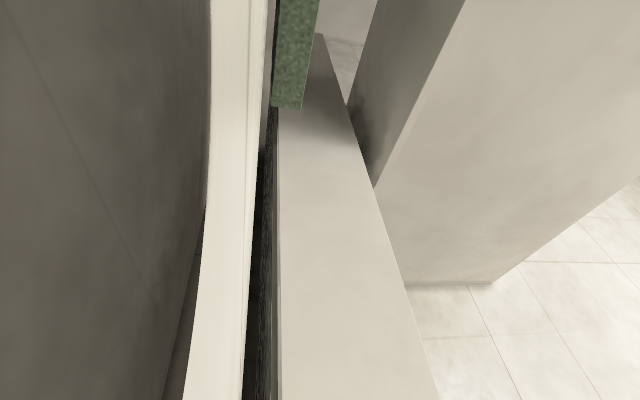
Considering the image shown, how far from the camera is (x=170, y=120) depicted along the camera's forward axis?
817mm

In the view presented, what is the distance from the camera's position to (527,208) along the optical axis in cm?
102.1

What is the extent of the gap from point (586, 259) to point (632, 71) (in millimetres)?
1654

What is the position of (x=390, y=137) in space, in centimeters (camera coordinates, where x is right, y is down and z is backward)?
(19.2, -17.0, -77.2)

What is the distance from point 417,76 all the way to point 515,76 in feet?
0.701

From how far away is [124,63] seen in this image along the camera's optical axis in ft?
1.728

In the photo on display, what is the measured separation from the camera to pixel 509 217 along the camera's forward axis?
1.052 m

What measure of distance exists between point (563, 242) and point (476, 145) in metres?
1.674

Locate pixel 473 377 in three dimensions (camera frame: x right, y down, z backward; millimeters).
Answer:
(631, 730, -1165)

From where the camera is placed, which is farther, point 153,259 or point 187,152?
point 187,152

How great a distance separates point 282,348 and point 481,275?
52.66 inches

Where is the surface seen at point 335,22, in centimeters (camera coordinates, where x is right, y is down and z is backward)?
(19.4, -221.9, -354.2)

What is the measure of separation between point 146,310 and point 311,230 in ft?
1.690

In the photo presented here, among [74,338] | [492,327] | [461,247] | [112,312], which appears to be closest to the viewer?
[74,338]

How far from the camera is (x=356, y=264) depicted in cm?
51.2

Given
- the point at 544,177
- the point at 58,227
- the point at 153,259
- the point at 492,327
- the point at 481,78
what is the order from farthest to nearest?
the point at 492,327, the point at 544,177, the point at 153,259, the point at 481,78, the point at 58,227

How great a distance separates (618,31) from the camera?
58.5cm

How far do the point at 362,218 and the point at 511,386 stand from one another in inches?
46.01

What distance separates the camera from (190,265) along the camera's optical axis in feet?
3.984

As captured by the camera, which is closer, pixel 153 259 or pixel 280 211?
pixel 280 211

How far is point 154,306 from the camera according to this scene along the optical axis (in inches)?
30.87

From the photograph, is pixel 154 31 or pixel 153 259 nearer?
pixel 154 31

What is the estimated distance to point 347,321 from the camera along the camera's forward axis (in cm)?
43.8
